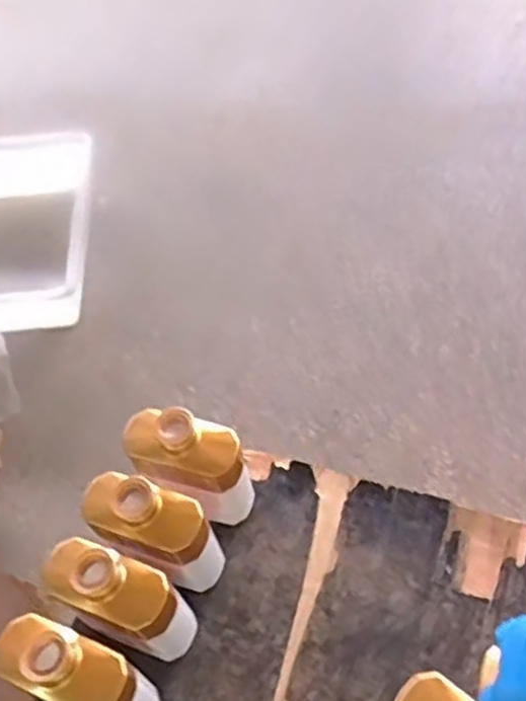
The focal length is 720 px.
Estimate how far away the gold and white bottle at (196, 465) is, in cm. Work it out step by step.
Edges: (128, 420), (253, 504)
Physical size ≈ 15.1 cm
Size in the image = √((253 − 128)² + (504 − 420)²) = 151 px
Distance = focal length × physical size / size in the image = 720 × 15.1 / 151 = 72.0 cm
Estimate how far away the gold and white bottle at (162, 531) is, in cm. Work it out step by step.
Edges: (88, 483), (224, 566)
Physical size ≈ 15.3 cm
Size in the image = √((224 − 88)² + (566 − 483)²) = 159 px
Distance = focal length × physical size / size in the image = 720 × 15.3 / 159 = 69.3 cm
